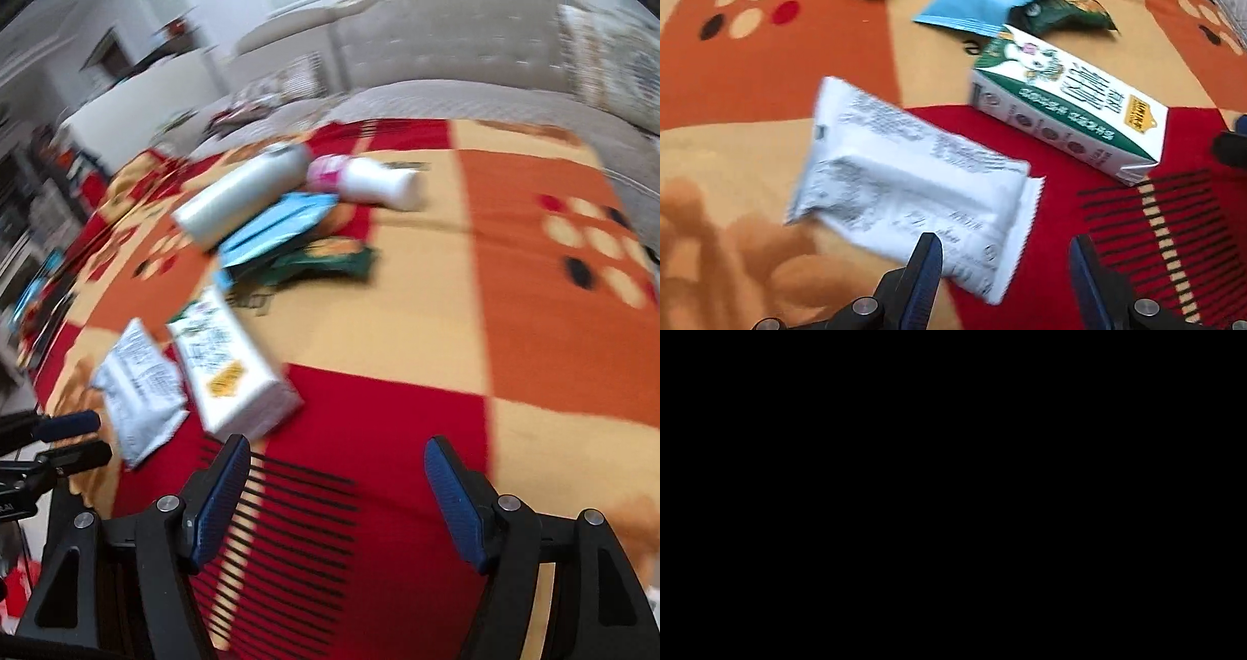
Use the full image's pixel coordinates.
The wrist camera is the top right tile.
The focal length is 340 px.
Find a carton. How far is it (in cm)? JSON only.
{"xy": [1069, 105], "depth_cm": 17.9}
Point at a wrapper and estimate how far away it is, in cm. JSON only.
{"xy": [910, 188], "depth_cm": 15.4}
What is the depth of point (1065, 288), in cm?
17.1
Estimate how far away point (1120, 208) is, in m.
0.199
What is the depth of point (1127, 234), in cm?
19.2
